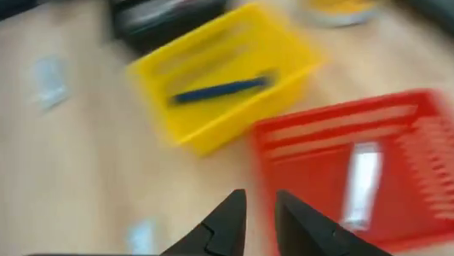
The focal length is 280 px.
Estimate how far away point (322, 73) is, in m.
0.306
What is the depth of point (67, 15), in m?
0.419
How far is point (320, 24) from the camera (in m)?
0.341
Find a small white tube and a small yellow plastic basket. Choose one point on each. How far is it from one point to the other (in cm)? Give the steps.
Small white tube: pixel (366, 158), depth ≈ 24.3 cm
Small yellow plastic basket: pixel (244, 45), depth ≈ 31.7 cm
Gap in the image plane ≈ 16.7 cm
Depth gap = 31.7 − 24.3 = 7.4 cm
Straight-line distance = √(gap in the image plane² + depth gap²) = √(16.7² + 7.4²) = 18.3 cm
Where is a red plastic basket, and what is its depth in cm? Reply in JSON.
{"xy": [437, 205], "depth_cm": 22.2}
